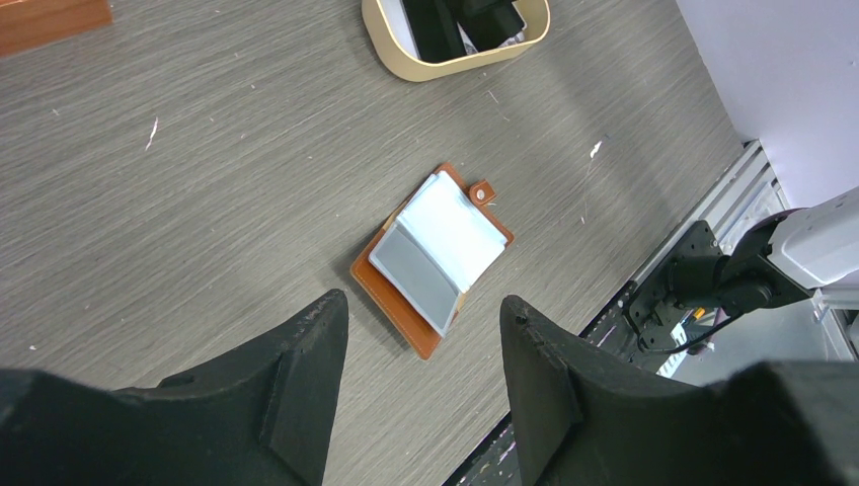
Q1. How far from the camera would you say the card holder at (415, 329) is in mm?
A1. 360 mm

